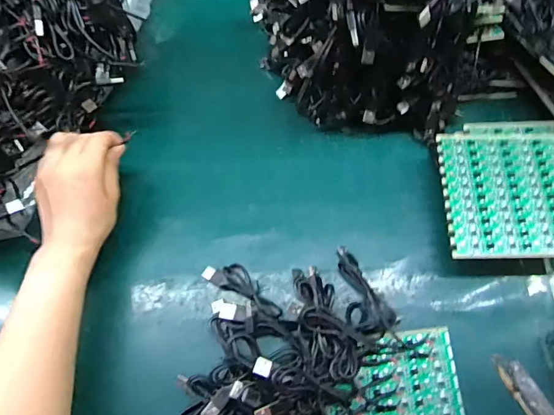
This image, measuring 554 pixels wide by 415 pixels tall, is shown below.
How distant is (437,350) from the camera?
0.40 m

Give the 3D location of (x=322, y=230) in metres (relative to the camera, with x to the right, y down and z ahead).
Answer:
(0.054, 0.025, 0.465)

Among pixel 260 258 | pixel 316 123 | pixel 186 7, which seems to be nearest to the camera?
pixel 260 258

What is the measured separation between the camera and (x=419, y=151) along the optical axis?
49.3 centimetres

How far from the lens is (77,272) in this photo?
0.41 metres

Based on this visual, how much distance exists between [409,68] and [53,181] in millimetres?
364

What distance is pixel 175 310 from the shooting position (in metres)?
0.45

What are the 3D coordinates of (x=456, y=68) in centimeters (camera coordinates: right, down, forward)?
(20.3, -15.8, 43.4)

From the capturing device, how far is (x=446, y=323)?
1.332 feet

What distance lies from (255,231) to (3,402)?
0.792 ft

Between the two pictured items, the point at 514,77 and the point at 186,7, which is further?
the point at 186,7

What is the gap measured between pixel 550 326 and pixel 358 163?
0.27m

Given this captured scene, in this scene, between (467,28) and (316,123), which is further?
(316,123)

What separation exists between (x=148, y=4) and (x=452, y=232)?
517mm

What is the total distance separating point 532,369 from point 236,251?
1.058 ft

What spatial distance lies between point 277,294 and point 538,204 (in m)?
0.29

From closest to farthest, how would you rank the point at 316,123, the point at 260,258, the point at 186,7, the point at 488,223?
the point at 488,223 < the point at 260,258 < the point at 316,123 < the point at 186,7

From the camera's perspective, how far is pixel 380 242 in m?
0.45

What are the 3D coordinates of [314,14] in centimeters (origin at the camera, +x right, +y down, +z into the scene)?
(4.1, -20.1, 42.1)

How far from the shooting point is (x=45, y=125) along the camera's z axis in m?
0.48

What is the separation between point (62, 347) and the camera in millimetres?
386

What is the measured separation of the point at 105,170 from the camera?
0.44 metres

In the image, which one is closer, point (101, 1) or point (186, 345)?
point (186, 345)
